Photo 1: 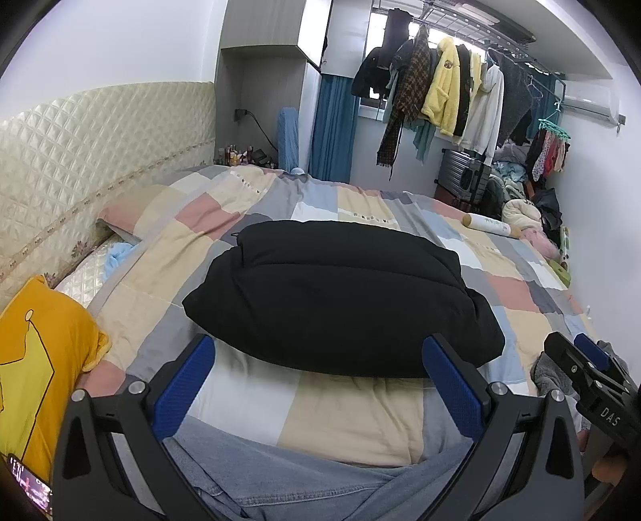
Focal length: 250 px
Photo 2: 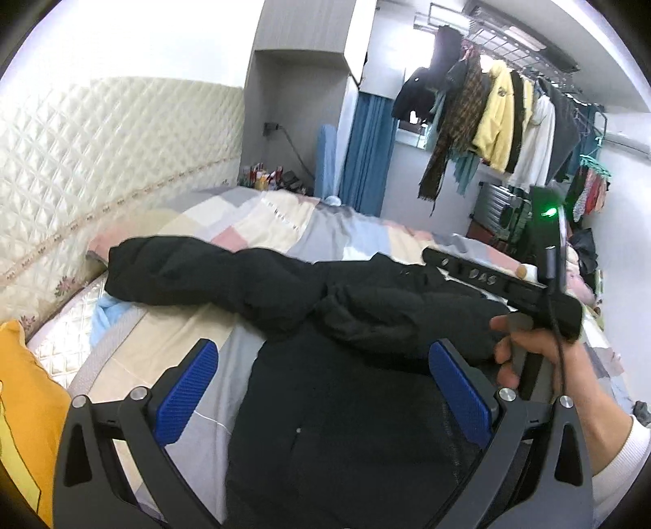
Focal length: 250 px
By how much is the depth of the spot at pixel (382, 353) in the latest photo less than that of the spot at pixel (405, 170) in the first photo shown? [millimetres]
1993 mm
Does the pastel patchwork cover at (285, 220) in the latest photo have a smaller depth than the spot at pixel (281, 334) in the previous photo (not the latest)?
no
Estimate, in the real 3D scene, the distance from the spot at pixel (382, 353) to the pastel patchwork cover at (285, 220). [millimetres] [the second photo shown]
578 mm
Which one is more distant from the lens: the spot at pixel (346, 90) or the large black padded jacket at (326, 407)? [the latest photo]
the spot at pixel (346, 90)
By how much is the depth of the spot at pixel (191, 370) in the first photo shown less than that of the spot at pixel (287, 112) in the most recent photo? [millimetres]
1205 mm
